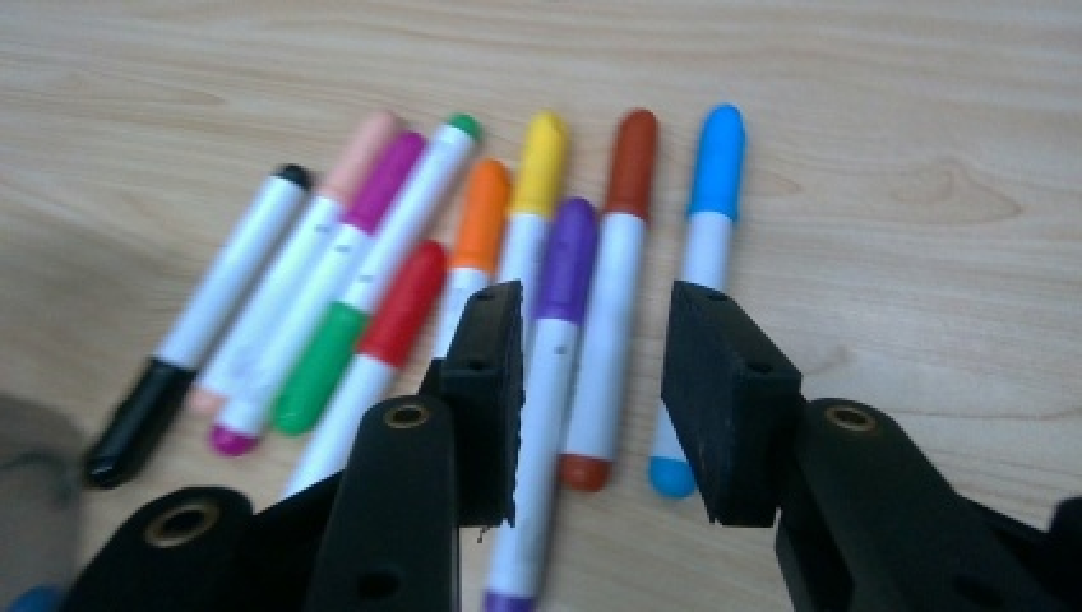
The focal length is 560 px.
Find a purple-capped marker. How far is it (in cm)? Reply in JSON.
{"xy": [238, 427], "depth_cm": 18.4}
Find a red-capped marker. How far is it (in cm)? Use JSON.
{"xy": [384, 345], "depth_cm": 18.4}
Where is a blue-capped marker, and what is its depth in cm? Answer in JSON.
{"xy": [715, 184], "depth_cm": 18.5}
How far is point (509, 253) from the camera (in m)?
0.19
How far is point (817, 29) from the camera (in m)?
0.22
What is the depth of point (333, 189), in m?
0.21
